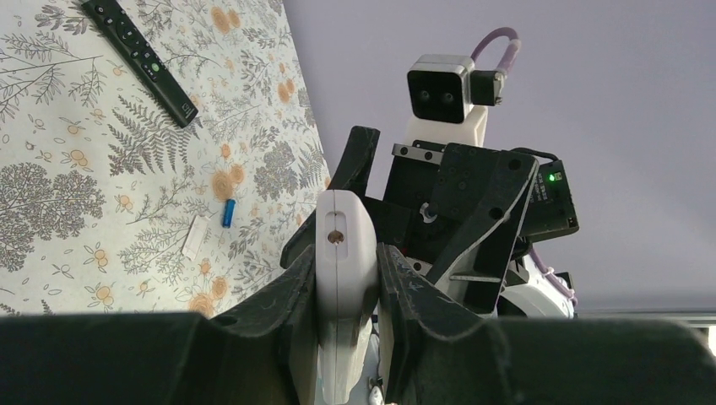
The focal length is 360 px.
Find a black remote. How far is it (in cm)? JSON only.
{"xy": [120, 29], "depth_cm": 38.2}
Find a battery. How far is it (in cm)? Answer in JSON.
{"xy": [230, 202], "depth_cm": 52.2}
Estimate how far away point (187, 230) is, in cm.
44.9
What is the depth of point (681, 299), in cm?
78.2
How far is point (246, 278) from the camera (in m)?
0.543
